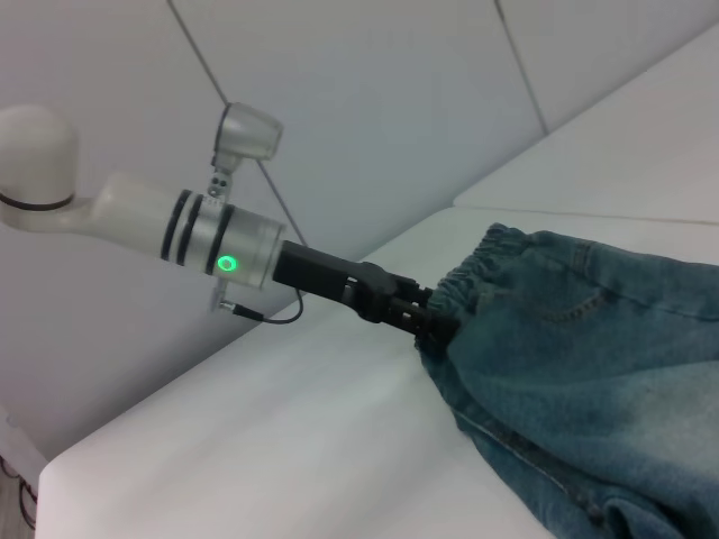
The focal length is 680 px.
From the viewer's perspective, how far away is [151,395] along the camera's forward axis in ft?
2.713

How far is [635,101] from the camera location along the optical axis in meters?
0.944

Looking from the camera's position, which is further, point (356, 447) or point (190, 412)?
point (190, 412)

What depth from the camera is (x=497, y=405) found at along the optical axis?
463mm

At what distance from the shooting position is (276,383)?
685 millimetres

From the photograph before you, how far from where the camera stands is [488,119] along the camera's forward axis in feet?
3.073

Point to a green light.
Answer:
(226, 263)

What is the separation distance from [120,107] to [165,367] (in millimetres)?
313

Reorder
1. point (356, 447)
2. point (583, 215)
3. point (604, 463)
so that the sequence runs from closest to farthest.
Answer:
point (604, 463) < point (356, 447) < point (583, 215)

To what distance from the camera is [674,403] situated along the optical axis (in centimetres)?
38.9

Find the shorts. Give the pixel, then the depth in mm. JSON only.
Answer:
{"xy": [584, 361], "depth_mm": 468}

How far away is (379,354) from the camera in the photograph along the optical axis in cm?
63.2

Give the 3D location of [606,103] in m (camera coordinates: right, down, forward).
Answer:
(0.348, -0.244, 0.997)

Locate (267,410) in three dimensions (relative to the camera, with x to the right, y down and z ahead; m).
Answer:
(-0.093, 0.130, 0.639)

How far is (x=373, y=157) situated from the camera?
34.76 inches

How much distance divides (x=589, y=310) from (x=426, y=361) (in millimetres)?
137

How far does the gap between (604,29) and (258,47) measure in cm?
50.1

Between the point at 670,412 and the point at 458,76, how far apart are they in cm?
61.9

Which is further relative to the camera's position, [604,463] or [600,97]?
[600,97]
